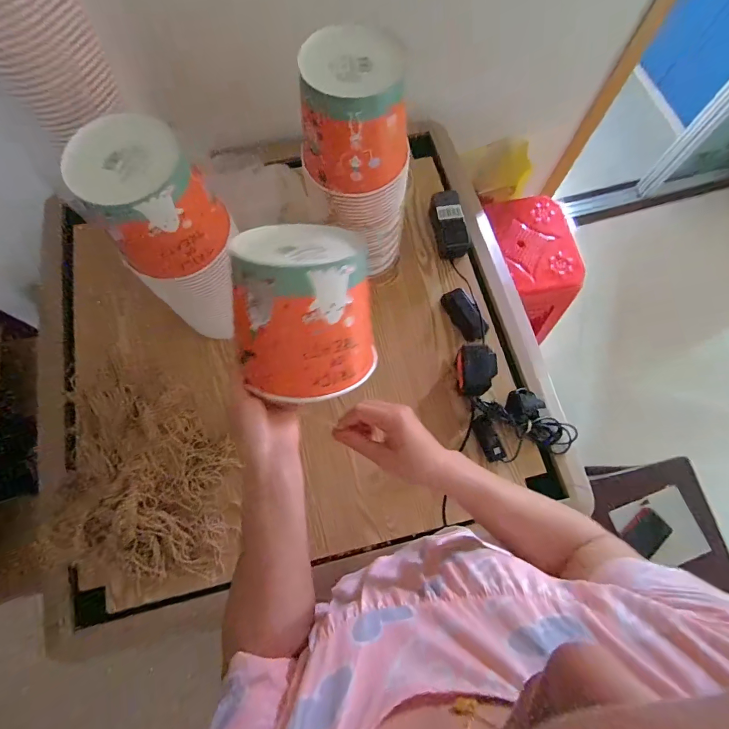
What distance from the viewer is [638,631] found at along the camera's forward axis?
0.812 ft

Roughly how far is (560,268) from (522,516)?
75.9 centimetres

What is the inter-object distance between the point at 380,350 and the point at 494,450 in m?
0.27

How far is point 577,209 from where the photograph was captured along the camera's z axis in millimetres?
2074

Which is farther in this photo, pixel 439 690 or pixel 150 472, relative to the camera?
pixel 150 472

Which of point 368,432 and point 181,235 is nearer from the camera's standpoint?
point 368,432

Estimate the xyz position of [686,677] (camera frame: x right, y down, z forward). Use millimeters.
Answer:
(181, 176, 214)

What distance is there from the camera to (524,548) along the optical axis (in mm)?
423

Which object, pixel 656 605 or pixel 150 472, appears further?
pixel 150 472

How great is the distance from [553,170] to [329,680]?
144.5 cm

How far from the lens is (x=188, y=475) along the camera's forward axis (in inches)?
25.56

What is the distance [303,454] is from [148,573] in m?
0.30

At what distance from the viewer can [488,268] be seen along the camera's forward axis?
2.565 feet

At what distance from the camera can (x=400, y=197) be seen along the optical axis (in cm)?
64.6

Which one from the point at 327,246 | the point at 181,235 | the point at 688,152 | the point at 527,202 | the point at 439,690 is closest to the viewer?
the point at 439,690

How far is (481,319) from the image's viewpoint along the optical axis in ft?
2.39

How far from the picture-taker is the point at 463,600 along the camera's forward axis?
1.055ft

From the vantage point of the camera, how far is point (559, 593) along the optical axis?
308mm

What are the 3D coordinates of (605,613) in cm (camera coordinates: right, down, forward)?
(17.2, 17.7, 27.1)

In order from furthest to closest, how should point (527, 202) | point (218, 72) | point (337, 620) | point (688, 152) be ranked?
point (688, 152), point (527, 202), point (218, 72), point (337, 620)

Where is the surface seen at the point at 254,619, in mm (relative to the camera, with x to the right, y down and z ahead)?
(-101, 233, 349)

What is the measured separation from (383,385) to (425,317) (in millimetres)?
163

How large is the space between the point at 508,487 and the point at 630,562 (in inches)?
4.78
